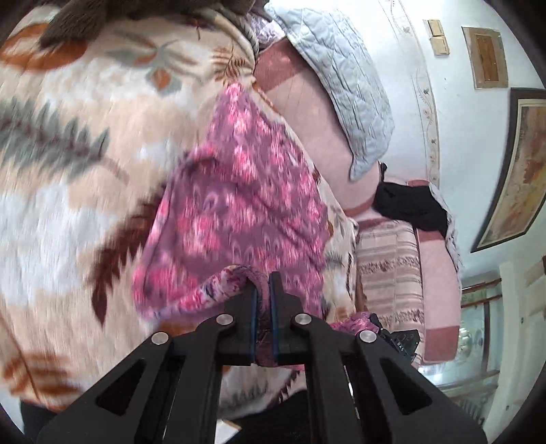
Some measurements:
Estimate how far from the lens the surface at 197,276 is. The camera is 8.5 in from the surface at 197,276.
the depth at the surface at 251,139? Close to 13.2 in.
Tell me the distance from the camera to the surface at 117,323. 5.2 in, roughly.
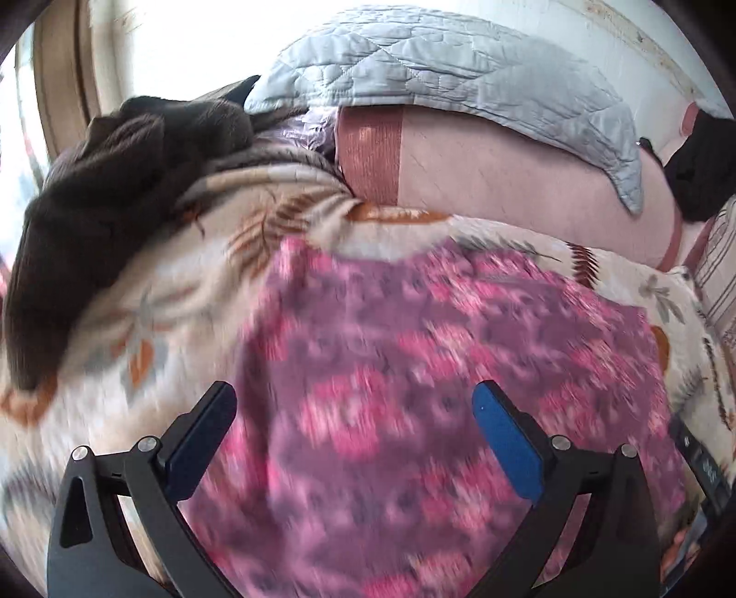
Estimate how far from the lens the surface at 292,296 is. The camera is 8.9 in from the surface at 292,296.
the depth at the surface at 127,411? Close to 5.6 in.
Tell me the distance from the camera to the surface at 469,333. 8.1 in, roughly.
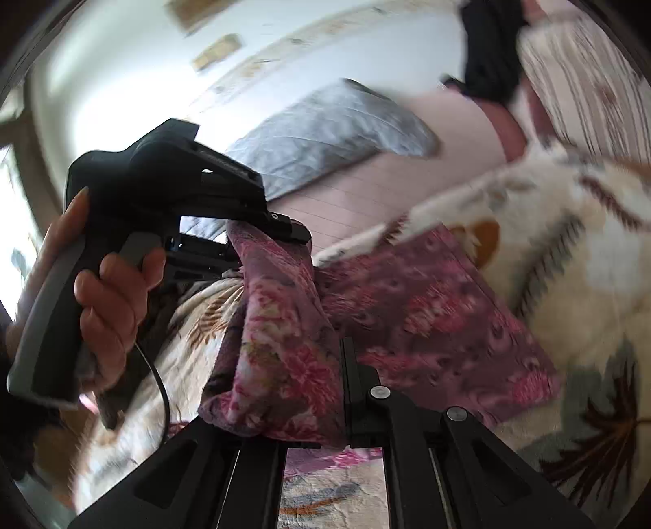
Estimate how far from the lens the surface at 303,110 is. The camera is 18.4 in from the surface at 303,110.
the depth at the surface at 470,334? Close to 7.1 in.
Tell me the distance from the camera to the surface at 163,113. 24.4 in, roughly.
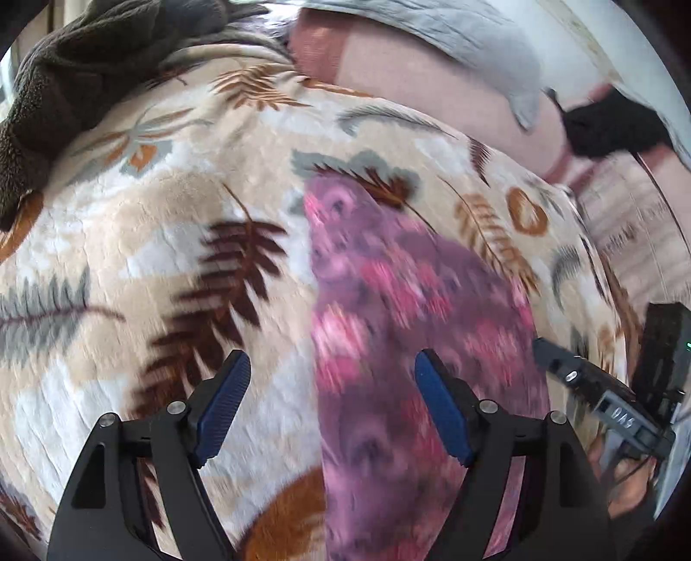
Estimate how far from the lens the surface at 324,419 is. The camera is 4.6 in from the surface at 324,419.
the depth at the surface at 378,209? Close to 6.9 in.
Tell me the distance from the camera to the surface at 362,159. 10.6 in, roughly.
